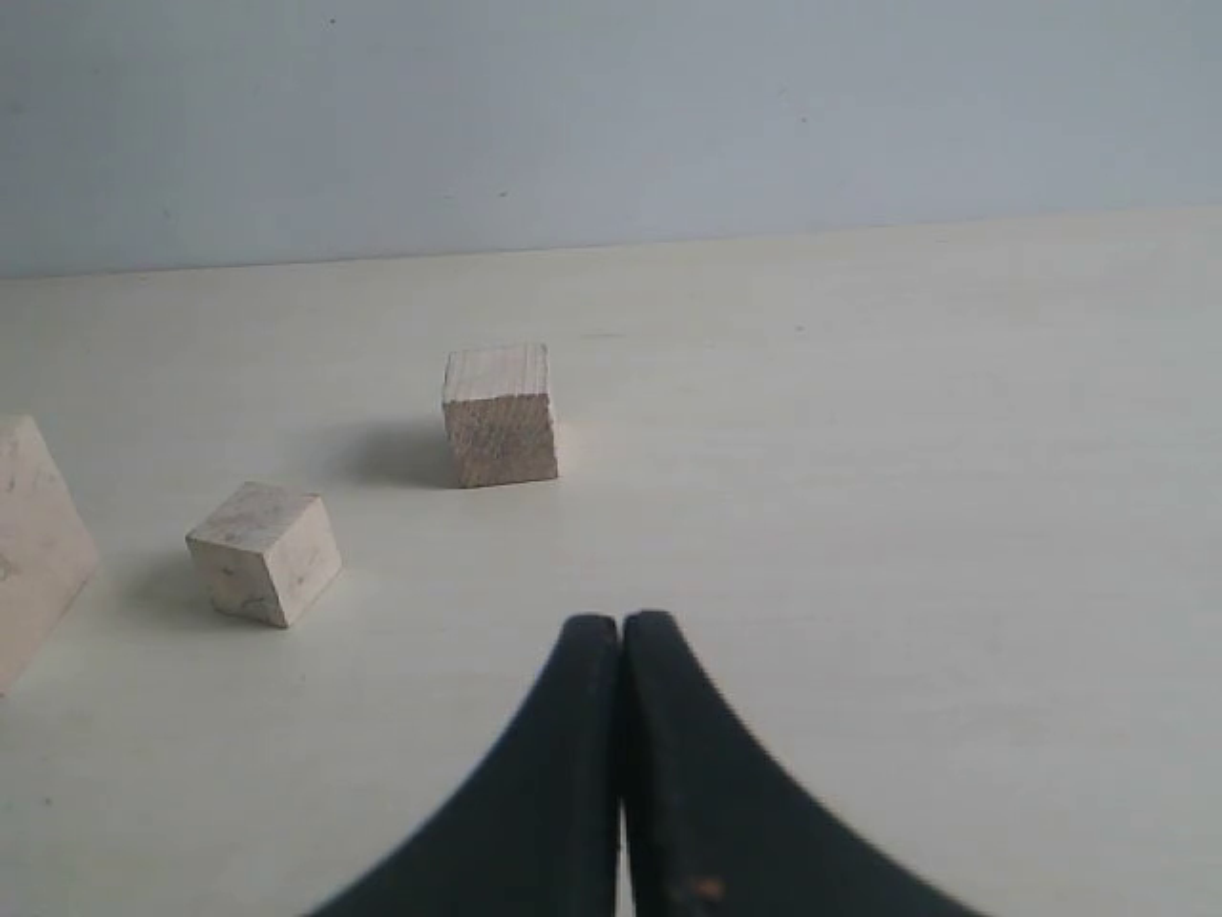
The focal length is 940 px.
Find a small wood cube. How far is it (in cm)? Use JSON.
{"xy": [264, 553], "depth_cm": 36.3}
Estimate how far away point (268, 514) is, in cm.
38.3
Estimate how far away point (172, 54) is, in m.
0.64
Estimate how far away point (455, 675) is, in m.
0.36
